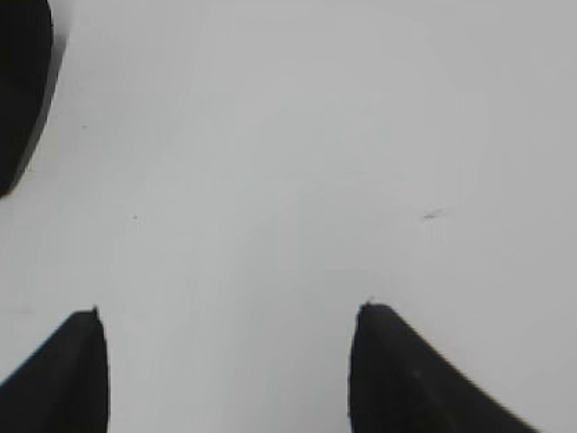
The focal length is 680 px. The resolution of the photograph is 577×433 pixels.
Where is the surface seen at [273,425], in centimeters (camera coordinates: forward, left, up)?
(34.5, 0.8, -10.6)

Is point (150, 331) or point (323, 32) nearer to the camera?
point (150, 331)

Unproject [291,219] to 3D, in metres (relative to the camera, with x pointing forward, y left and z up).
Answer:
(0.423, -0.002, -0.002)

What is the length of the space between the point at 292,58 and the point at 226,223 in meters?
0.159

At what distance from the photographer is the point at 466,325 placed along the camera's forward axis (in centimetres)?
38.4

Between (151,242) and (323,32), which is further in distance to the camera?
(323,32)

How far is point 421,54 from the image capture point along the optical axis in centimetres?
51.9

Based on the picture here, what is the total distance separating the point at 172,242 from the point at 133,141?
90mm

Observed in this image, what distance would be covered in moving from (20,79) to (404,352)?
406mm

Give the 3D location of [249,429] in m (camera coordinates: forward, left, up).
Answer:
(0.343, 0.020, -0.108)

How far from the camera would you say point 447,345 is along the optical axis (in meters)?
0.376

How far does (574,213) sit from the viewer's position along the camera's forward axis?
433mm

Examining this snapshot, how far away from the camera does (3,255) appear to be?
40.0 centimetres

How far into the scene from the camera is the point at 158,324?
37.6cm

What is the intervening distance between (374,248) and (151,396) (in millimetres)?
157

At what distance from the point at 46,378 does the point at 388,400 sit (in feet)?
0.160

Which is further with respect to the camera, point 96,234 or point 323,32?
point 323,32

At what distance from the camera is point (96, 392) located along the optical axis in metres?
0.107

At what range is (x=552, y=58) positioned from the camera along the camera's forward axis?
0.519 m

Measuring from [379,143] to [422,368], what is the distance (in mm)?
377

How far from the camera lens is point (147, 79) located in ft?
1.623
